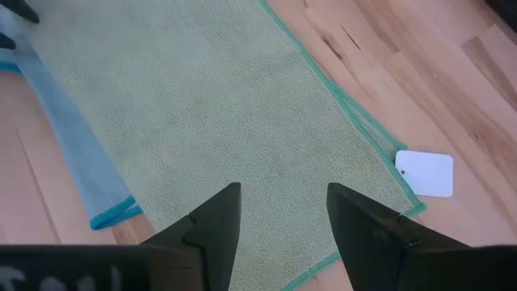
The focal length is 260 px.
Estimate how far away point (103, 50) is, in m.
0.262
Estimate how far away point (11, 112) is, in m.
0.254
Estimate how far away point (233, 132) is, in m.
0.236
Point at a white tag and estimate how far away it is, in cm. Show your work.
Location: (426, 175)
Edges: (398, 171), (453, 176)
Apparent size = √((453 - 398)² + (176 - 171)²) = 55 px
True size ≈ 4.5 cm
Depth = focal length · true size / apparent size = 260 · 4.5 / 55 = 21.3 cm
